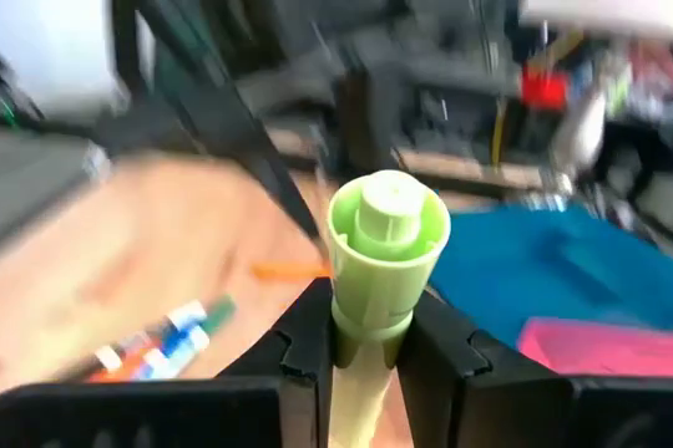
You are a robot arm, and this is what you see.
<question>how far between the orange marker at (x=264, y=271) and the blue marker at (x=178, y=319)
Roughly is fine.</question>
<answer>106 millimetres</answer>
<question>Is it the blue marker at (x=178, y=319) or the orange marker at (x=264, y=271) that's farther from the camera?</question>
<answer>the orange marker</answer>
